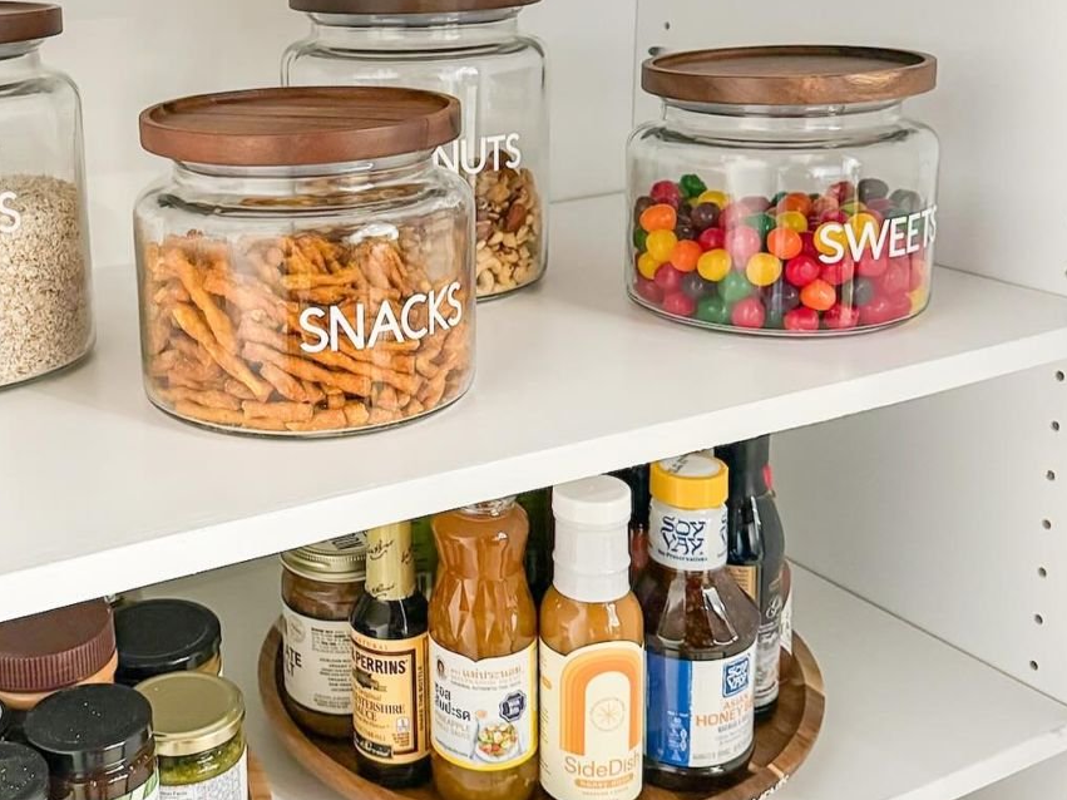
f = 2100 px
Tell me the distance from the camera to the condiment bottle seen at (591,653).
Answer: 112.1 cm
how far the spot at (108,786) from the soy vay bottle seen at (696,631)
Answer: 33.7 cm
What distance separates the soy vay bottle seen at (696,631) from the camera?
Answer: 115.6 cm
Would you say the spot at (120,737) is behind the spot at (310,715), depth-wise, from the camera's view? (yes/no)
Answer: no
What distance separates the spot at (108,786) from the camera?
Answer: 104.1 cm
